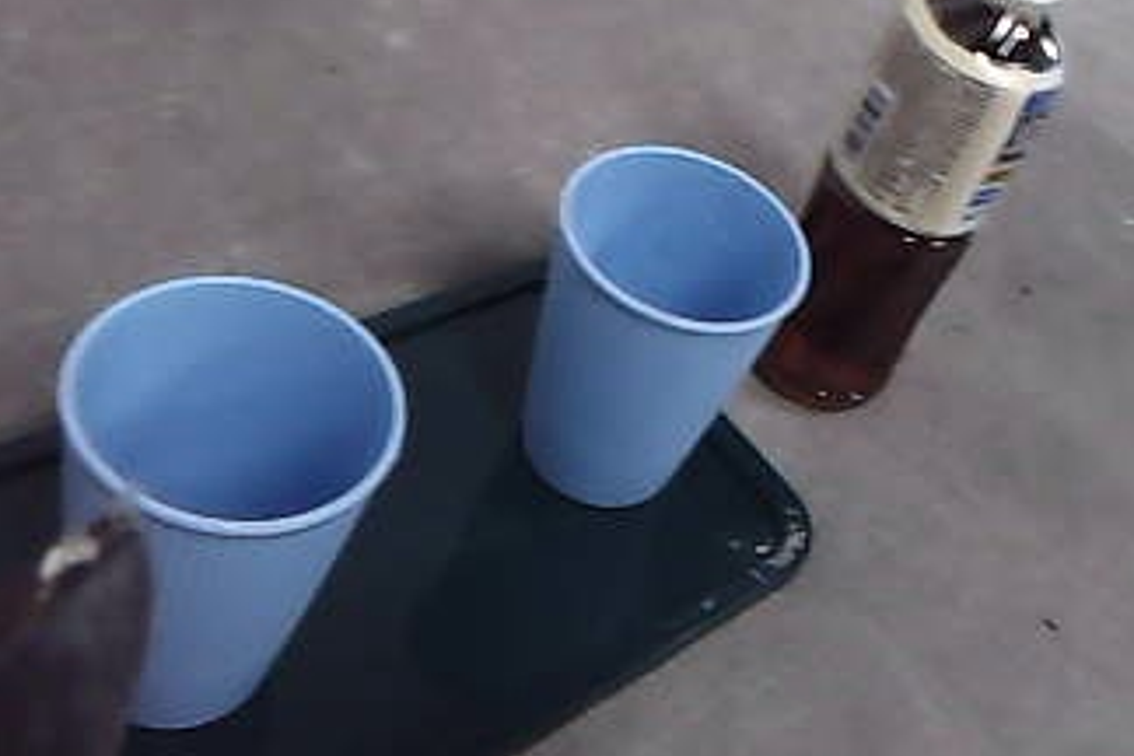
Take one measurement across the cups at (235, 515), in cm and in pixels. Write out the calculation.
Actual size ~ 12.2 cm
Edge pixels: (229, 277), (240, 703)
Size in pixels = sqrt((240 - 229)**2 + (703 - 277)**2) = 426 px
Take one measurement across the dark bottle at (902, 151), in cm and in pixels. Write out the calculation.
Actual size ~ 6.0 cm
Edge pixels: (847, 124), (997, 199)
Size in pixels = sqrt((997 - 847)**2 + (199 - 124)**2) = 168 px
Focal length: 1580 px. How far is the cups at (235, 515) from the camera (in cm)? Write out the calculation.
Depth = focal length * actual size / size in pixels = 1580 * 12.2 / 426 = 45.2 cm
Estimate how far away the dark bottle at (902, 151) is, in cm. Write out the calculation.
Depth = focal length * actual size / size in pixels = 1580 * 6.0 / 168 = 56.4 cm
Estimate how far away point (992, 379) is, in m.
0.685
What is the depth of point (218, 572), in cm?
38.5
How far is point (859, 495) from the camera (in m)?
0.607
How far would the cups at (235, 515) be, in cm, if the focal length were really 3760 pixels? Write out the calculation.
Depth = focal length * actual size / size in pixels = 3760 * 12.2 / 426 = 107.7 cm
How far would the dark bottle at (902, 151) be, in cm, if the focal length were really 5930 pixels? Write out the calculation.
Depth = focal length * actual size / size in pixels = 5930 * 6.0 / 168 = 211.8 cm
